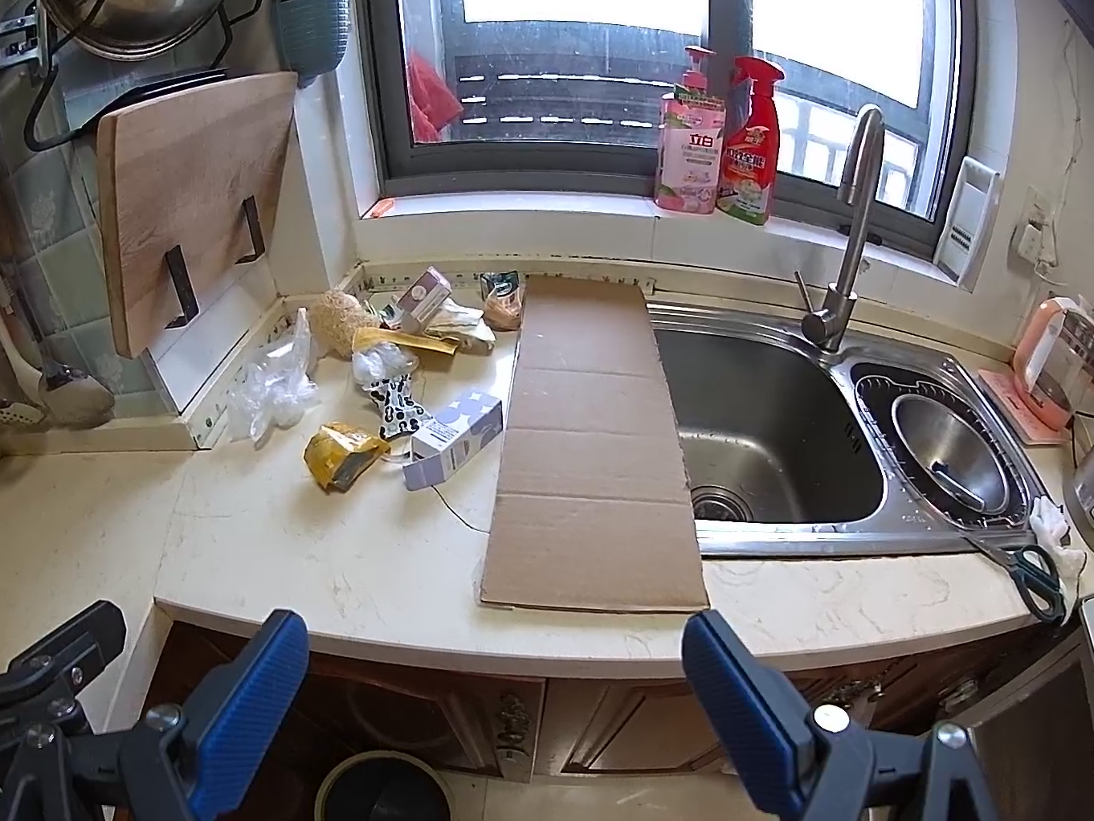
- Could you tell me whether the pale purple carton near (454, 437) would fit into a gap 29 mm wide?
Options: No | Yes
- No
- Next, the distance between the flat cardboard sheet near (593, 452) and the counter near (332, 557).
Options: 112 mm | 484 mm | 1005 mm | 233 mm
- 233 mm
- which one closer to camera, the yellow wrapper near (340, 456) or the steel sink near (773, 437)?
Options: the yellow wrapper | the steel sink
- the yellow wrapper
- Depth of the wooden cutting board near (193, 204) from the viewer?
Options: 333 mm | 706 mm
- 333 mm
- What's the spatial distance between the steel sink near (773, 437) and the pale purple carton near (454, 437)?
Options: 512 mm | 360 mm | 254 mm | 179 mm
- 512 mm
